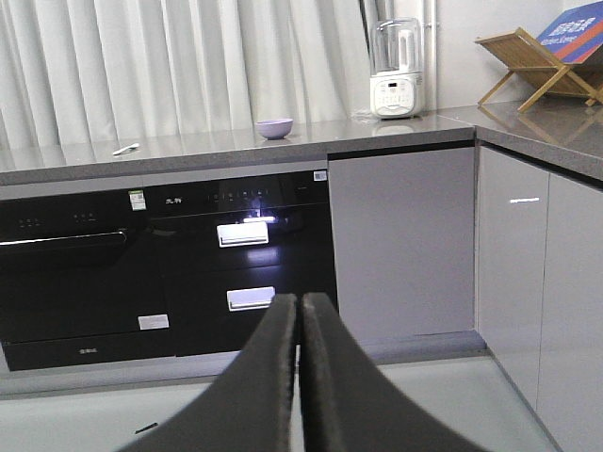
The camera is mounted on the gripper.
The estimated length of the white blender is 0.3 metres.
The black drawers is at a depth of 1.5 metres.
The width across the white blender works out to 0.2 metres.
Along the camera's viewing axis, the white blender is 1.7 metres out.
